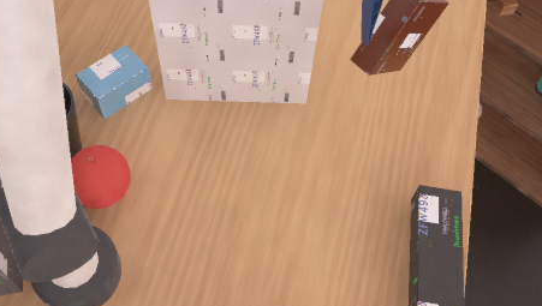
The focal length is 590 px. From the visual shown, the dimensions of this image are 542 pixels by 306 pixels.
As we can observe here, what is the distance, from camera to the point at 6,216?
0.500 meters

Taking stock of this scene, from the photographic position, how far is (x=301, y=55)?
67.8cm

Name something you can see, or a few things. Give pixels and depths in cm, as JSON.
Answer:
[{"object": "box", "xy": [114, 81], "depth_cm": 71.1}]

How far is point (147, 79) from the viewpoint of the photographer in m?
0.741

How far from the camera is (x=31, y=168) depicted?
1.328 ft

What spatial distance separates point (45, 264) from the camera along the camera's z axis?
498 millimetres

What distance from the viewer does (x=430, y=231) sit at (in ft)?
2.099

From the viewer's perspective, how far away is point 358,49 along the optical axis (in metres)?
0.581

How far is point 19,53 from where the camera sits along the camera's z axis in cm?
31.7
